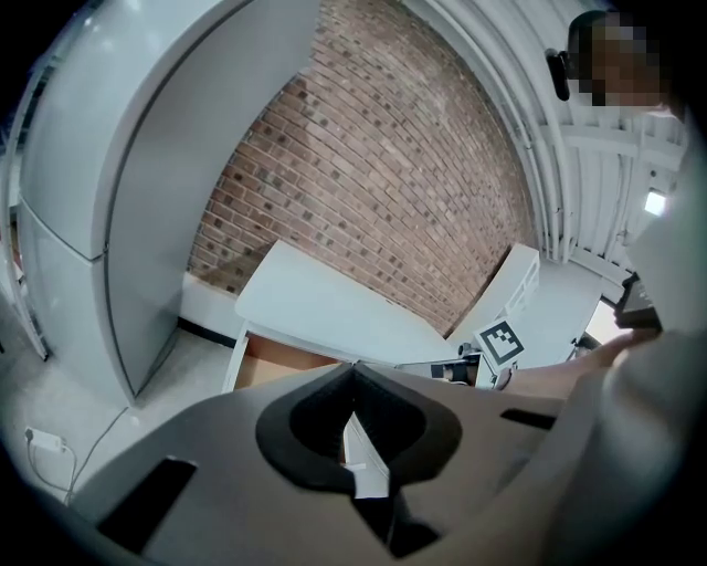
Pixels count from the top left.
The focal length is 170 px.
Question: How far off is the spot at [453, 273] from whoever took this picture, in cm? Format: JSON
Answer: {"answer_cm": 124.7}

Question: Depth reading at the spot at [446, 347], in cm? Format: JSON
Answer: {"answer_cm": 91.0}

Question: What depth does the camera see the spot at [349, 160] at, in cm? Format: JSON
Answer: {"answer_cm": 70.6}

